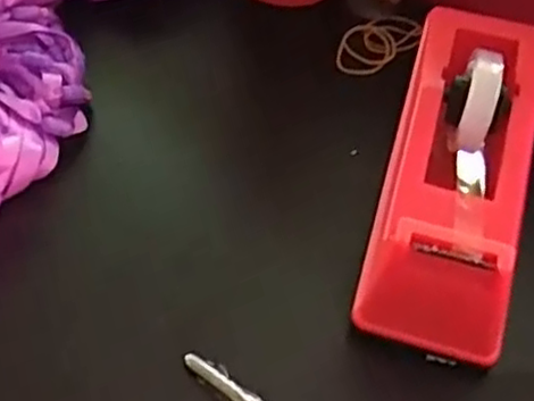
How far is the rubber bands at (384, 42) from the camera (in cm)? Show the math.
Edges: (338, 70), (414, 20)
True span ≈ 5.5 cm
Span in the image = √((414 − 338)² + (70 − 20)²) = 91 px
Focal length ≈ 770 px
Distance = focal length × true span ÷ span in the image = 770 × 5.5 ÷ 91 = 46.5 cm
